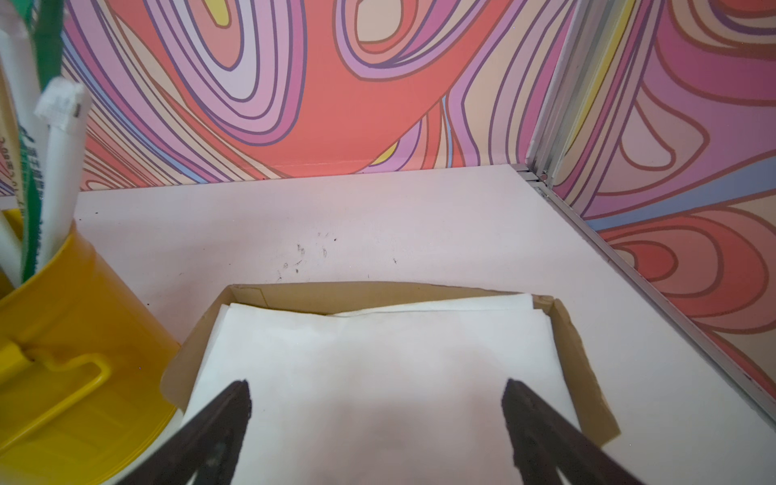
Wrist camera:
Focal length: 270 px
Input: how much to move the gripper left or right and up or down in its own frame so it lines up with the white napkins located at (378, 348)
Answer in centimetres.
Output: Right: 0.1 cm; down: 3.7 cm.
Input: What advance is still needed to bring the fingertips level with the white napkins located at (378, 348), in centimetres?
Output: Approximately 5.5 cm.
